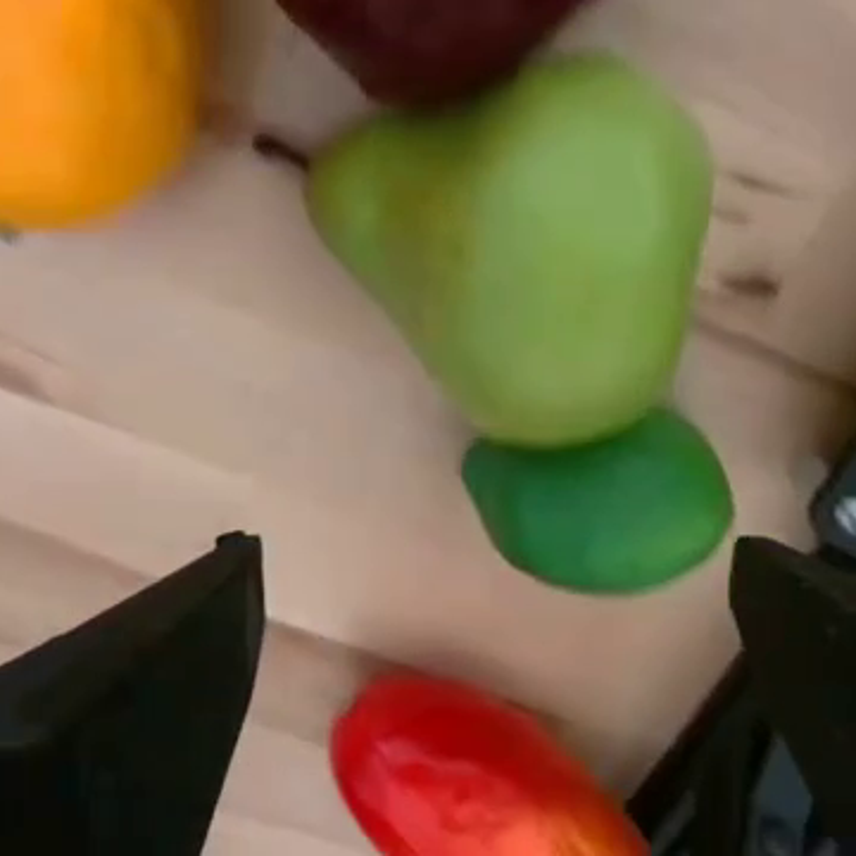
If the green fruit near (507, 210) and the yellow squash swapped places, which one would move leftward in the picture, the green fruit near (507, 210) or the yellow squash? the green fruit
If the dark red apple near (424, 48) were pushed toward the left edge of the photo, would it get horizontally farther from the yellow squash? no
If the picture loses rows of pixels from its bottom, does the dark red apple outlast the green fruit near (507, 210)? yes
